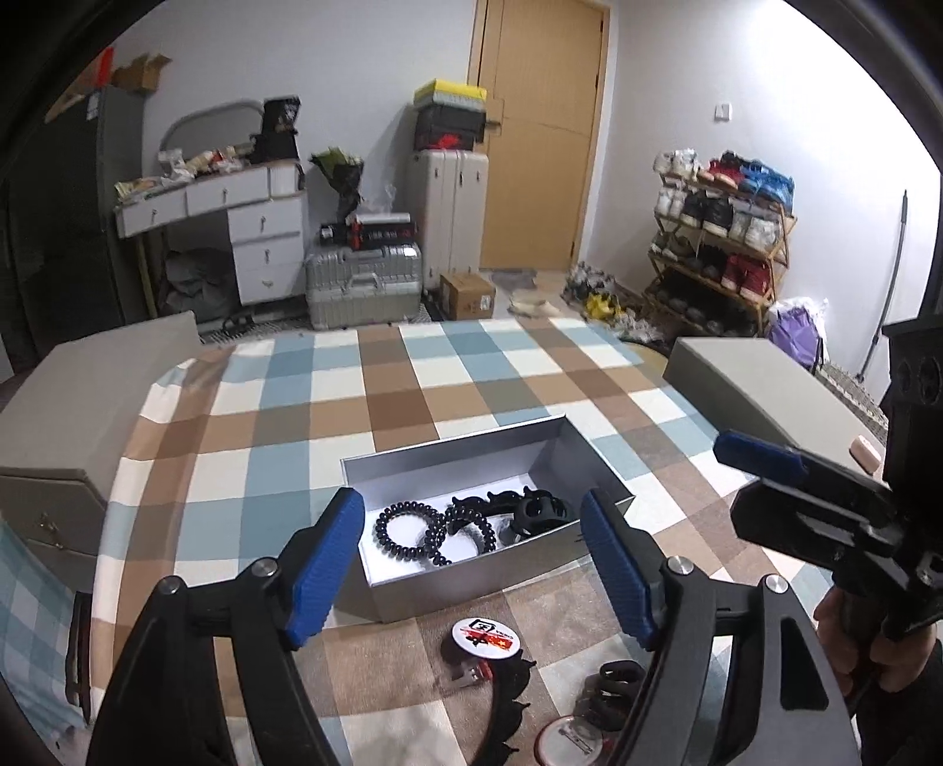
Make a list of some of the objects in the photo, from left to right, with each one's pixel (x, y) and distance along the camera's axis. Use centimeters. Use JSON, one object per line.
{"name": "silver suitcase", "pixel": [346, 287], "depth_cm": 131.4}
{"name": "black coil hair tie", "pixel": [435, 534], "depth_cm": 24.7}
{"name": "white suitcase", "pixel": [446, 194], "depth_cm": 139.4}
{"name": "black coil hair tie", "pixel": [454, 513], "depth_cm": 26.2}
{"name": "cardboard box", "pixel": [464, 296], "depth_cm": 145.2}
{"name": "gray box", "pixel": [551, 454], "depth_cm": 31.4}

